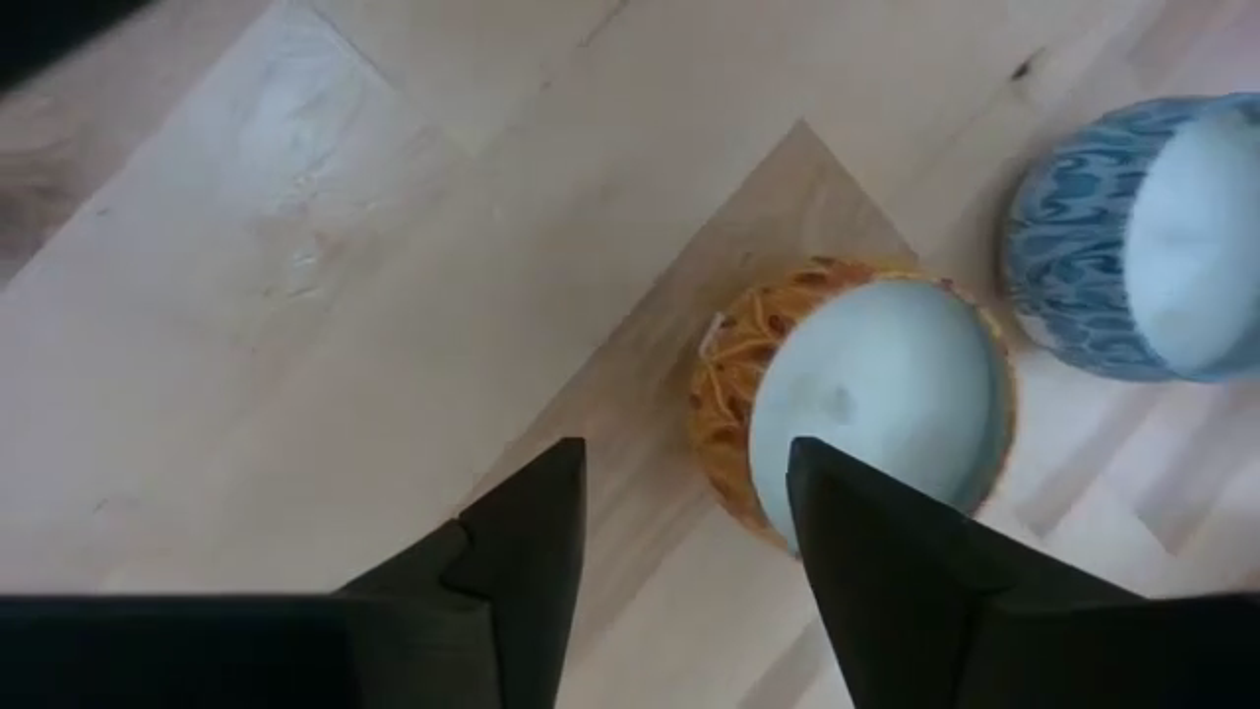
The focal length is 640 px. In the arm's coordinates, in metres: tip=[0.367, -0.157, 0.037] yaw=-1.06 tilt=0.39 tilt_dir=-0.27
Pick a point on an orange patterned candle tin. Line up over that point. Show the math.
Orange patterned candle tin: pixel (865, 402)
Going straight down, the gripper lands at: (636, 433)
Gap right in the picture ~ 0.036 m
Gap up in the picture ~ 0.009 m
Picture right, in the arm's axes = (cos(yaw), sin(yaw)) = (cos(-1.06), sin(-1.06)) = (0.489, -0.872)
Picture up, in the arm's axes = (-sin(yaw), cos(yaw)) = (0.872, 0.489)
Move = gap right * picture right + gap up * picture up = 0.036 * (0.489, -0.872) + 0.009 * (0.872, 0.489) = (0.025, -0.027) m
New position = tip + move = (0.367, -0.157) + (0.025, -0.027) = (0.392, -0.184) m
Length of the move = sqrt(0.025**2 + (-0.027)**2) = 0.037 m
Lined up before the move (within 0.02 m)? 0.037 >= 0.02, so no
